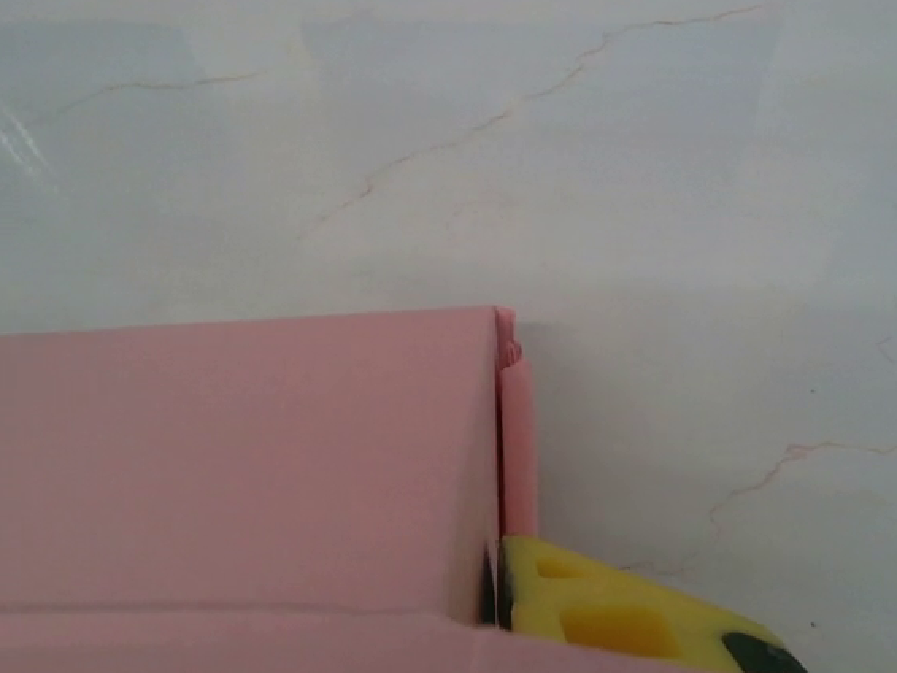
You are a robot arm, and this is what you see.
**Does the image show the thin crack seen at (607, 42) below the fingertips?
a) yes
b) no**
b)

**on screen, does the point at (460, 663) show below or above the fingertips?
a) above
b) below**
b)

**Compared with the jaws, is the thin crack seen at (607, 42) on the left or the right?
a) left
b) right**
b)

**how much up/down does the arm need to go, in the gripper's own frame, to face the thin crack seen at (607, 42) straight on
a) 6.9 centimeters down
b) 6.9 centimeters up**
b)

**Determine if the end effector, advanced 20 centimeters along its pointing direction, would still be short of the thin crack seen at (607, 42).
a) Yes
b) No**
a)

